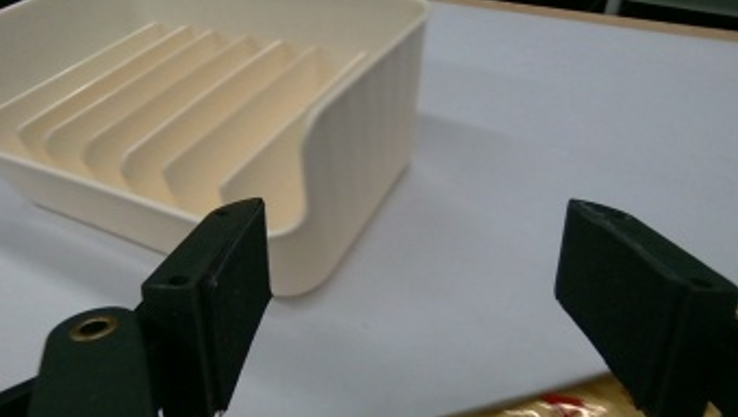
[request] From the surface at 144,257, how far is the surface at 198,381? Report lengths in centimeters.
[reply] 19.4 cm
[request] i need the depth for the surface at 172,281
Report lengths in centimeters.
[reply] 7.0 cm
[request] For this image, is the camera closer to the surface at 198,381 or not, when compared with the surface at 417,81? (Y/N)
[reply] Y
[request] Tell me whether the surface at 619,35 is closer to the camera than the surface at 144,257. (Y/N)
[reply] N
